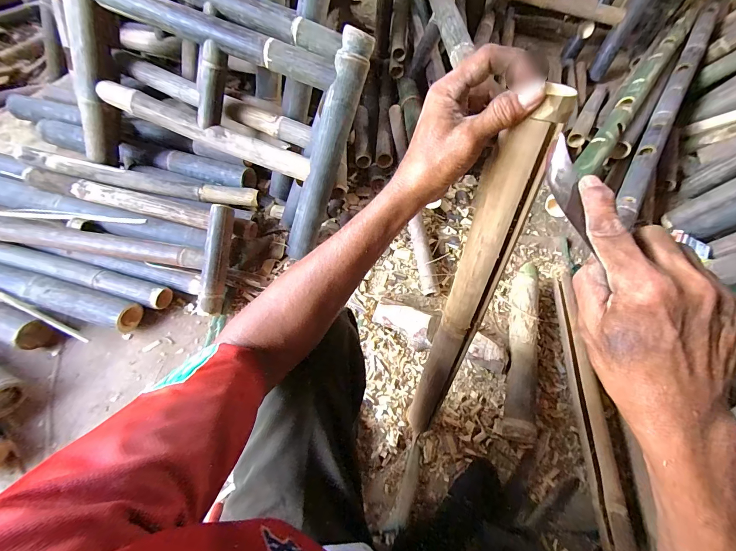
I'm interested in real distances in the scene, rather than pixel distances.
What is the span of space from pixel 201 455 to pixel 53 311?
0.814 metres

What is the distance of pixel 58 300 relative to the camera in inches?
30.18

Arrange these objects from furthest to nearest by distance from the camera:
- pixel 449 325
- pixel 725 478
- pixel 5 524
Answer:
pixel 449 325 > pixel 725 478 > pixel 5 524

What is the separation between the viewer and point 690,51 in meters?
1.262

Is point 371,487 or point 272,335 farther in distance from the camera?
point 371,487

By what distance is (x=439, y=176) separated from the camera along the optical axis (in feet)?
0.968

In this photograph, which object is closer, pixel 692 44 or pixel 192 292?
pixel 192 292

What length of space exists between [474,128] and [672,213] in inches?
44.98

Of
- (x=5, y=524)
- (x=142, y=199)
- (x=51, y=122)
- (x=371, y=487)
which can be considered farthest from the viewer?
(x=51, y=122)

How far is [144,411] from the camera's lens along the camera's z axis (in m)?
0.234

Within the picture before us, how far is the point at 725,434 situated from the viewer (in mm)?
200

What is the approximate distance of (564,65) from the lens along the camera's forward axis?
4.730 feet

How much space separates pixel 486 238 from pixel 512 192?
6.0cm

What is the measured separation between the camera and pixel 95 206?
0.901 meters

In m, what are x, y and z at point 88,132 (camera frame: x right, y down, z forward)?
(-0.745, -0.383, 0.881)

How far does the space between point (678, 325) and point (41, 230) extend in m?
1.149

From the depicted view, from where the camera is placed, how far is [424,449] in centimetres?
68.9

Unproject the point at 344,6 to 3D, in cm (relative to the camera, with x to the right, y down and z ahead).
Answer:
(-10.3, -119.1, 146.0)

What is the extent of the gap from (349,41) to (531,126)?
2.082 feet

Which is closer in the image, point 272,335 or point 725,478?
point 725,478

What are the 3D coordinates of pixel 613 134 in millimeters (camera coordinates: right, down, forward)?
(742, -428, 999)

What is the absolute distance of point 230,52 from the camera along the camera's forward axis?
0.756 meters

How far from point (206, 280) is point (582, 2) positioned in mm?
1795
